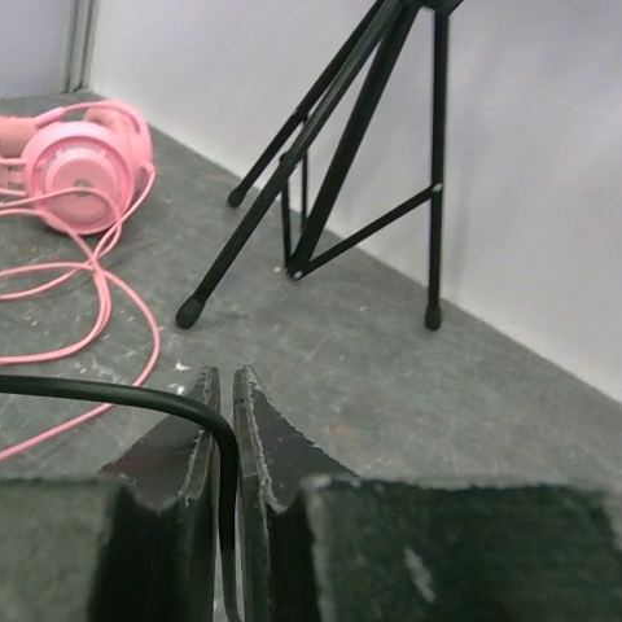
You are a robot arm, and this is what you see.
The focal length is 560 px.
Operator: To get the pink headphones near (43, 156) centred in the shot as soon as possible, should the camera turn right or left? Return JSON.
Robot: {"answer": "left"}
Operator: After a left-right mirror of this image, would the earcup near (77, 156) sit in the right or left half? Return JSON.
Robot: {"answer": "right"}
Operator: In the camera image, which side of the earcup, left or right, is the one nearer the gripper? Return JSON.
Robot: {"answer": "right"}
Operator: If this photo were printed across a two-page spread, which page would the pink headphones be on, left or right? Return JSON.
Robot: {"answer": "left"}
